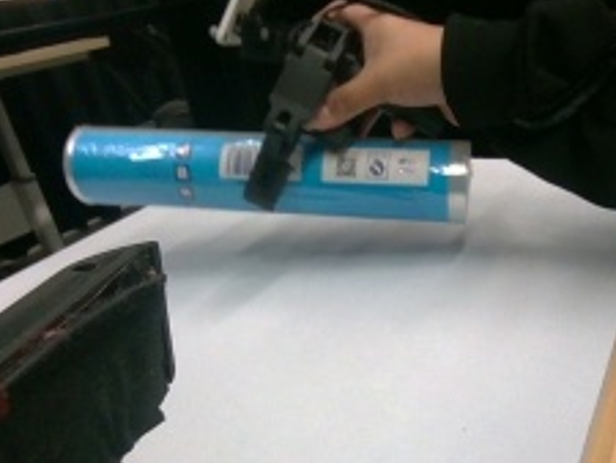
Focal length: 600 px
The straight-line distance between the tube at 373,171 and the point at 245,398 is 0.174m.
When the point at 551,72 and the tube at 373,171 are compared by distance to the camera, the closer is the point at 551,72.
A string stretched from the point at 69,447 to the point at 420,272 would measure 0.369m.
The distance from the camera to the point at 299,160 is 0.432m.
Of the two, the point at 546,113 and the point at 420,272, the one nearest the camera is the point at 546,113.
